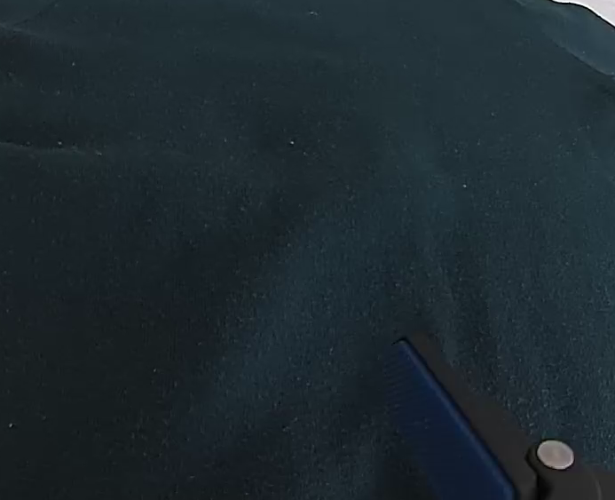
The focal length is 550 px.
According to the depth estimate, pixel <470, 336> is 245 mm from the camera.
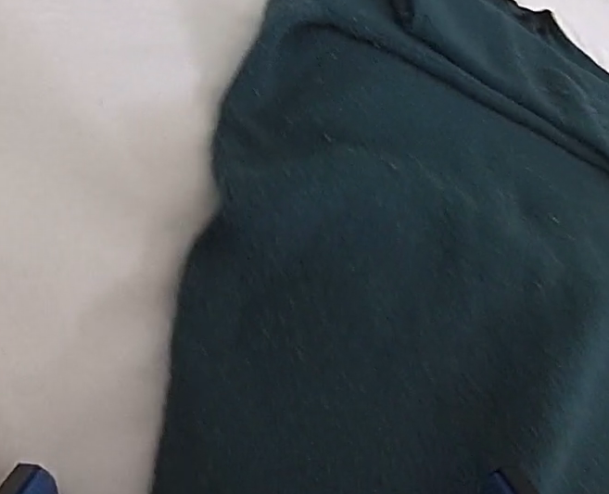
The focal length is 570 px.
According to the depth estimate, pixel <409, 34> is 291 mm from the camera.
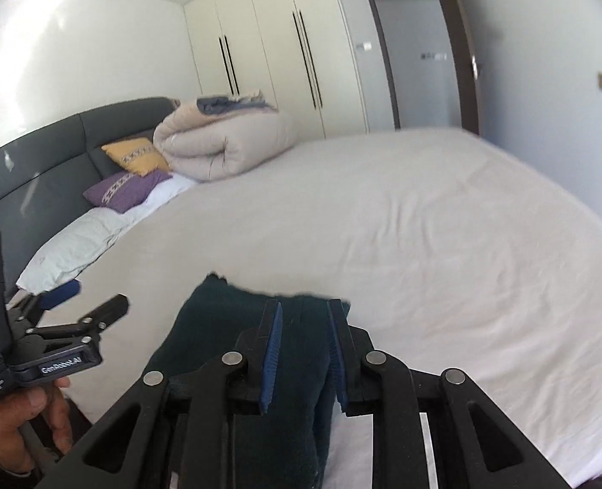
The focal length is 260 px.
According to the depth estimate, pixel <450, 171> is 669 mm from the camera.
